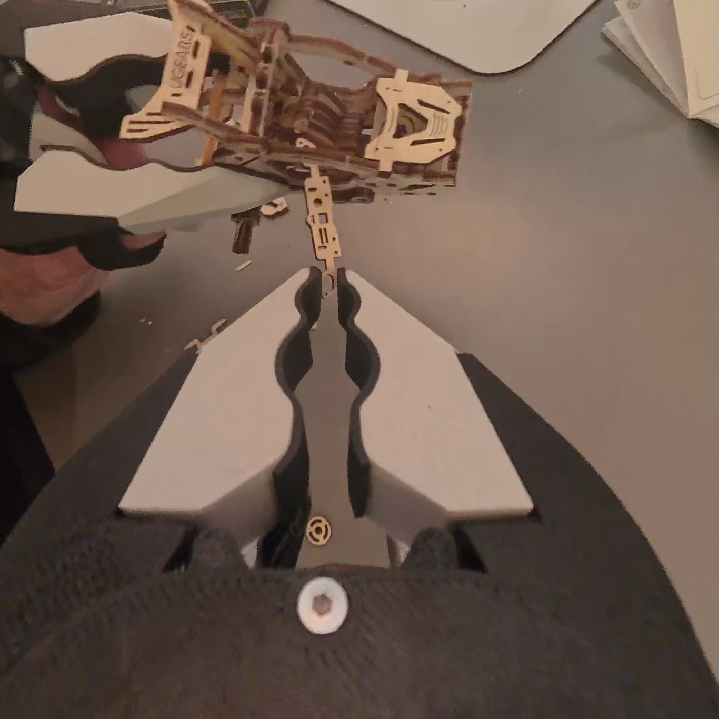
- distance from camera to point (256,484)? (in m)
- Roughly 0.069 metres.
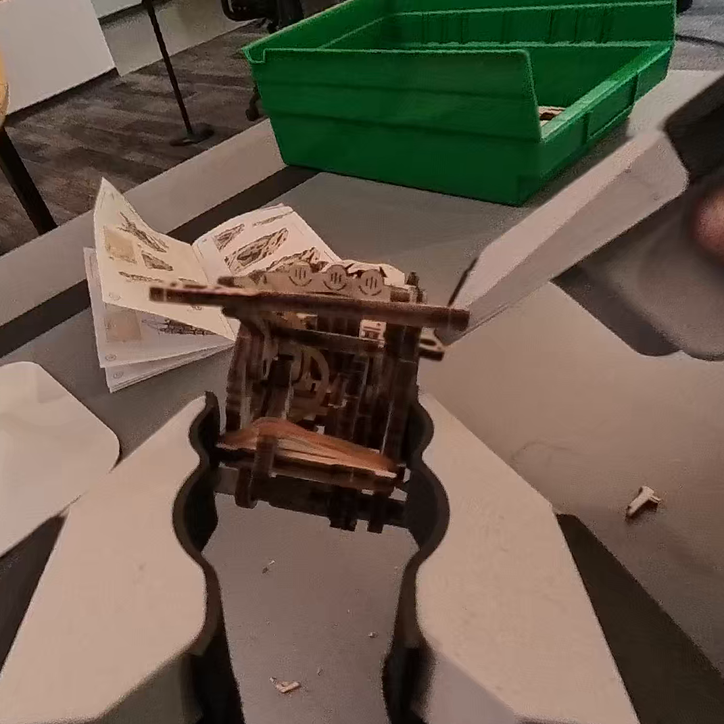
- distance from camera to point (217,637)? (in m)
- Roughly 0.067 metres.
